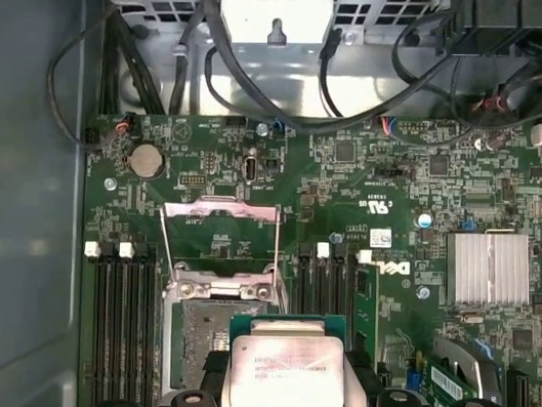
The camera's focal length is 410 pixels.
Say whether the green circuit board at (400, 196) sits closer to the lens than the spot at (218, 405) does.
Nope.
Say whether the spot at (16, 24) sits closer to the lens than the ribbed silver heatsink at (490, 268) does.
Yep.
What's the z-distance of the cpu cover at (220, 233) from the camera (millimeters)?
Around 251 millimeters.
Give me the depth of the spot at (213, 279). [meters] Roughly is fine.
Around 0.24 meters.
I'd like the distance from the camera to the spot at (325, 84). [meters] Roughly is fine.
Around 0.26 meters.
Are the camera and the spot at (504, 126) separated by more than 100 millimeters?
Yep.
